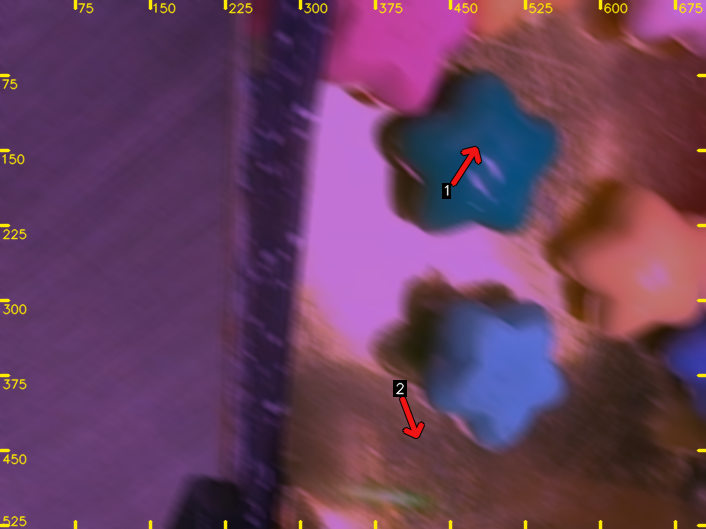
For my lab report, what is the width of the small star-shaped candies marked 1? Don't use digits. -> Two centimetres
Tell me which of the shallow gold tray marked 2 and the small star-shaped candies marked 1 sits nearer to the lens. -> The small star-shaped candies
